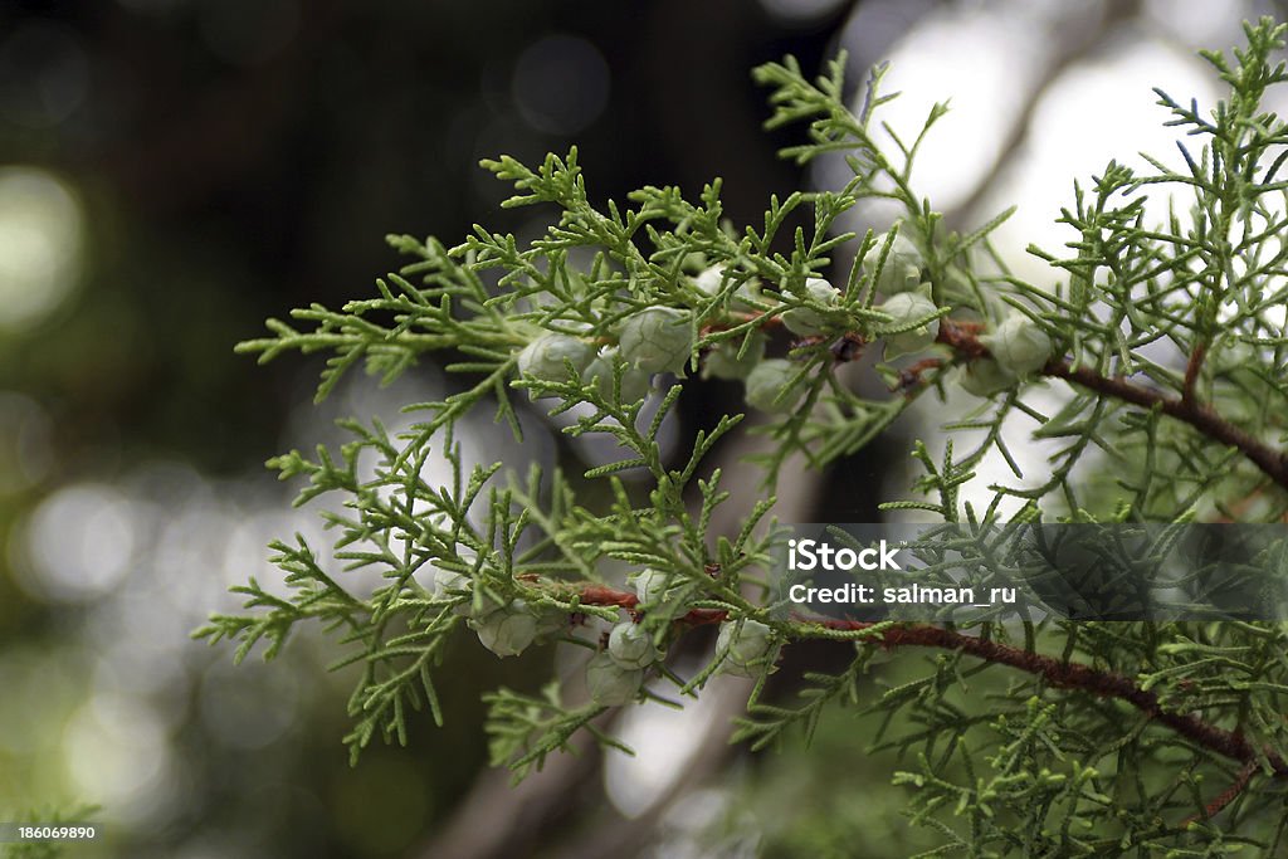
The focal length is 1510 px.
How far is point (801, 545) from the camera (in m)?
0.25
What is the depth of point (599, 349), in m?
0.24
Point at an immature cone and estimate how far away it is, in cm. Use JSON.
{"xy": [554, 357], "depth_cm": 23.8}
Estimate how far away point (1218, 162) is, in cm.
23.3
